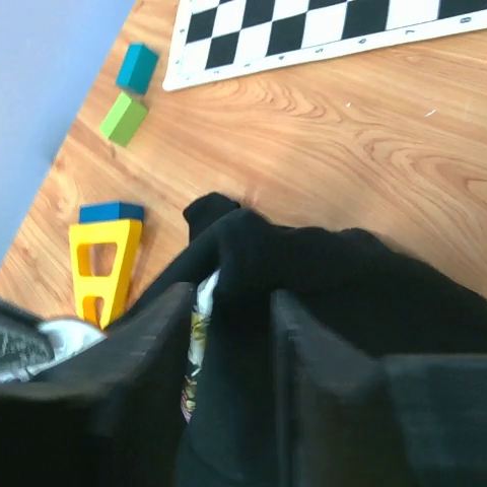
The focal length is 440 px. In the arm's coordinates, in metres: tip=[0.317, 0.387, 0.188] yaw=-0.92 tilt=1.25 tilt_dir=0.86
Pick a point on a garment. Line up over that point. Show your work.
Garment: at (384, 299)
Spot straight below the gripper: (385, 335)
Gap right in the picture ≈ 0.017 m
Gap up in the picture ≈ 0.014 m
Picture right, in the arm's axes = (cos(yaw), sin(yaw)) = (cos(-0.92), sin(-0.92)) = (0.606, -0.796)
Picture up, in the arm's axes = (-sin(yaw), cos(yaw)) = (0.796, 0.606)
Move = gap right · picture right + gap up · picture up = 0.017 · (0.606, -0.796) + 0.014 · (0.796, 0.606) = (0.021, -0.005) m
Target = tip + move = (0.317, 0.387) + (0.021, -0.005) = (0.338, 0.382) m
Distance to move = √(0.021² + (-0.005)²) = 0.022 m
Already lined up (within 0.02 m)? 0.022 ≥ 0.02, so no
